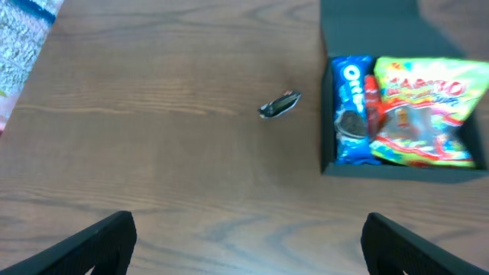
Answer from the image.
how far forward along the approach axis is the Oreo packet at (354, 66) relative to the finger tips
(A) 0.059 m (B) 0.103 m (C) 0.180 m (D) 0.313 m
(D) 0.313 m
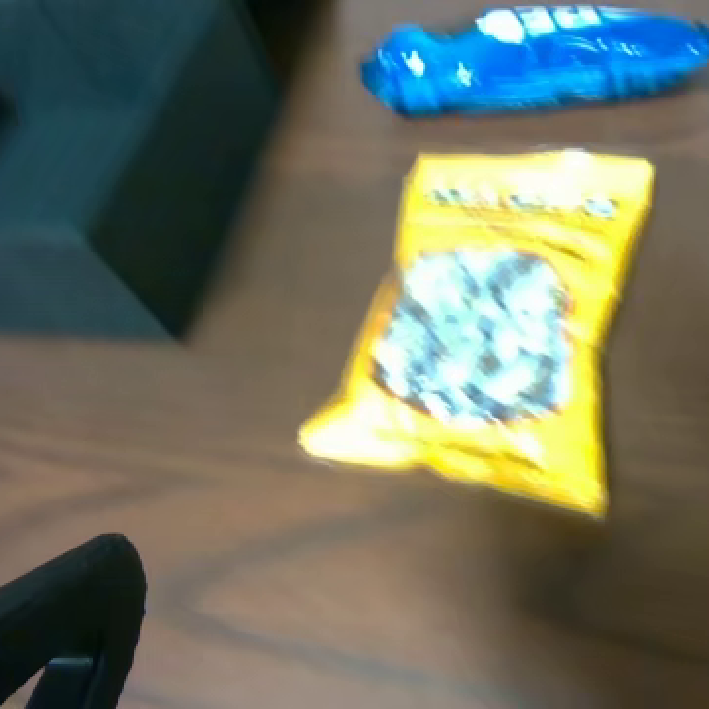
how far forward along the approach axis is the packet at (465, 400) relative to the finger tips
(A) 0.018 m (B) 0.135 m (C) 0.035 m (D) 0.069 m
(B) 0.135 m
